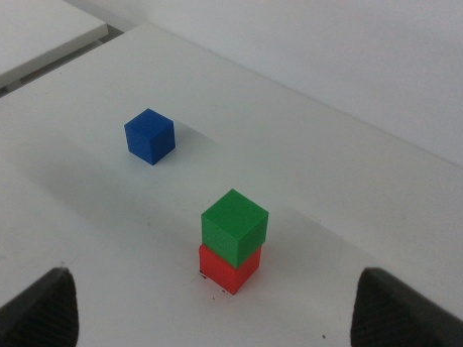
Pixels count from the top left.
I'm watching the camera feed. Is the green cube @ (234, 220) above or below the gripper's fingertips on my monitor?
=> Above.
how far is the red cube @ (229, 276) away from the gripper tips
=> About 38.9 centimeters.
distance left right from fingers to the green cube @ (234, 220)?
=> Right by 3.6 centimeters.
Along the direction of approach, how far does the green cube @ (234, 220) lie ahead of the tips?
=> About 31.3 centimeters.
